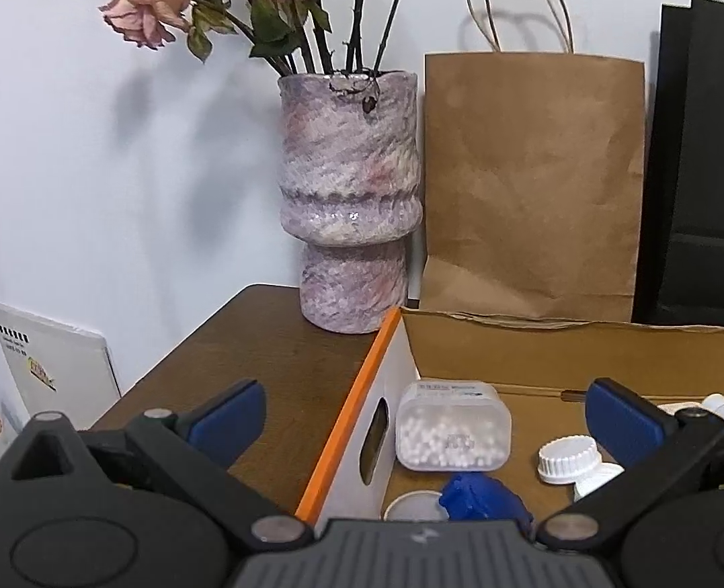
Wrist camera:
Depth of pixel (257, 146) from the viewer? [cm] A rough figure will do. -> 56
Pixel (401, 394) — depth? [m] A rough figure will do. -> 0.35
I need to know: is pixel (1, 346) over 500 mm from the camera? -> Yes.
